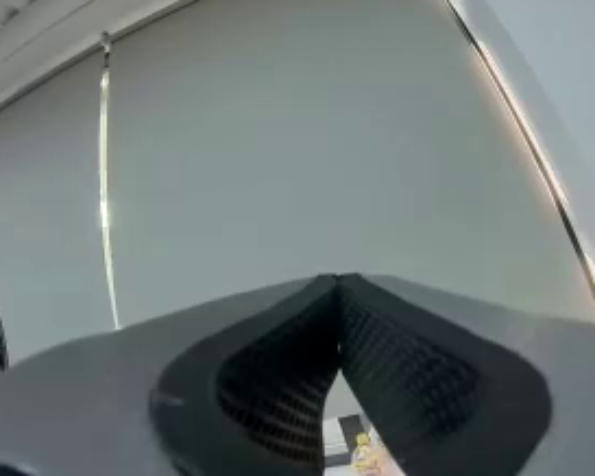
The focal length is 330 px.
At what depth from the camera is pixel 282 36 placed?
1.245m

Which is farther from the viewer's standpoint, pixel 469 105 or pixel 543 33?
pixel 469 105

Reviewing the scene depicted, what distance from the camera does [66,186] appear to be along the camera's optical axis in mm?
1574

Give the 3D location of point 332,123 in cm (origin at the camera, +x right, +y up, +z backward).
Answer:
(12.9, 42.3, -118.0)

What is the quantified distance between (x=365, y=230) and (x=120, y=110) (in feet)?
4.310

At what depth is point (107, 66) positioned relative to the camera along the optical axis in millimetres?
1542

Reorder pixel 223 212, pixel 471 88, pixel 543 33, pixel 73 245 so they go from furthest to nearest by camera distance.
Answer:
pixel 73 245
pixel 223 212
pixel 471 88
pixel 543 33

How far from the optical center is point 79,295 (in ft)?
4.983

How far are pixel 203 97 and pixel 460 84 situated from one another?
1092 millimetres

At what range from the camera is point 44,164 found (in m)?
1.641

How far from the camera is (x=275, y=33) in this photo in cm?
125.5

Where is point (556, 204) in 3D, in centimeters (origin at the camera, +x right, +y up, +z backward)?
(88.9, 5.7, -95.9)

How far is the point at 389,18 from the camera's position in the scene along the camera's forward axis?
110.9 centimetres

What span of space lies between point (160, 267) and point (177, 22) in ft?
3.944

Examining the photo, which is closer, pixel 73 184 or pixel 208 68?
pixel 208 68

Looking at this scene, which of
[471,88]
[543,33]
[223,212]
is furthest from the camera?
[223,212]

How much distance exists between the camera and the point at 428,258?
3.579 feet

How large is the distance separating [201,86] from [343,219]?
869mm

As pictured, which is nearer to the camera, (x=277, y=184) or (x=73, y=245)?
(x=277, y=184)

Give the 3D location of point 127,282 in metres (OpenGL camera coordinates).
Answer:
(-0.730, -0.223, -1.434)

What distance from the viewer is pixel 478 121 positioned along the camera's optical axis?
102.7cm

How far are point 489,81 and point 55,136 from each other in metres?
2.205

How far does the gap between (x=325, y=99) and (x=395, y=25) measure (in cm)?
44.4
